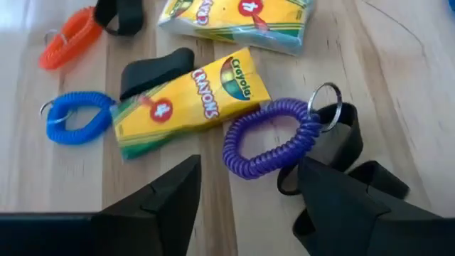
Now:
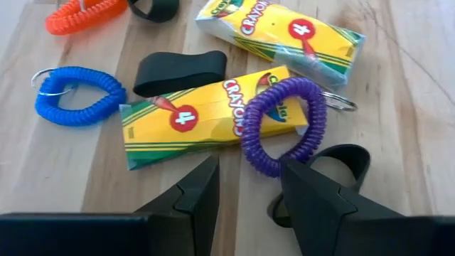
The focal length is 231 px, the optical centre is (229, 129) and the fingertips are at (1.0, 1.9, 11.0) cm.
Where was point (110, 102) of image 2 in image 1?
[103, 116]
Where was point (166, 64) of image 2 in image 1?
[141, 70]
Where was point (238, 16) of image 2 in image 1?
[192, 10]
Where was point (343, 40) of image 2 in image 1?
[291, 5]
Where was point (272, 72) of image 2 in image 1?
[234, 55]
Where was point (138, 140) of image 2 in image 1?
[127, 135]
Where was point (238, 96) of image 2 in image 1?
[205, 83]
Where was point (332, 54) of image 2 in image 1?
[282, 21]
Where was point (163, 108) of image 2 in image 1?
[144, 104]
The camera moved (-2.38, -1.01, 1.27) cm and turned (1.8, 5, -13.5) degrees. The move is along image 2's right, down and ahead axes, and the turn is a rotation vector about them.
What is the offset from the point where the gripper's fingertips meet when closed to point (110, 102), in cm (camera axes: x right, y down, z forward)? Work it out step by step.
Same point in image 1: (103, 116)
Lens distortion: small
Without the rotation = (103, 116) rotated by (-1.8, -5, 13.5) degrees = (82, 90)
Parallax in x = 82 − 110 = -28 px
Pixels from centre = 82 − 229 = -147 px
Depth = (focal length × move right − pixels from centre × move ahead) / parallax = (231 × (-2.38) − (-147) × 1.27) / (-28) = (-549.78 − (-186.69)) / (-28) = -363.09 / (-28) = 13.0 cm
Right of the camera = (x − centre x) × depth / focal length = (110 − 229) × 13.0 / 231 = -6.7 cm
Down from the camera = (y − centre y) × depth / focal length = (102 − 129) × 13.0 / 231 = -1.5 cm
Offset = (right, down, depth) − fingertips = (-6.7, -1.5, 13.0) − (1.0, 1.9, 11.0) = (-7.7, -3.4, 2.0) cm
Would closing now pinch that exact spot? no
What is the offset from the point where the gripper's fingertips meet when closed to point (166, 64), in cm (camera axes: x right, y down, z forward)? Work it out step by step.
Same point in image 1: (141, 70)
Lens distortion: small
Without the rotation = (141, 70) rotated by (-1.8, -5, 13.5) degrees = (134, 54)
Parallax in x = 134 − 166 = -32 px
Pixels from centre = 134 − 229 = -95 px
Depth = (focal length × move right − pixels from centre × move ahead) / parallax = (231 × (-2.38) − (-95) × 1.27) / (-32) = (-549.78 − (-120.65)) / (-32) = -429.13 / (-32) = 13.4 cm
Right of the camera = (x − centre x) × depth / focal length = (166 − 229) × 13.4 / 231 = -3.7 cm
Down from the camera = (y − centre y) × depth / focal length = (64 − 129) × 13.4 / 231 = -3.8 cm
Offset = (right, down, depth) − fingertips = (-3.7, -3.8, 13.4) − (1.0, 1.9, 11.0) = (-4.7, -5.7, 2.4) cm
Would closing now pinch that exact spot? no
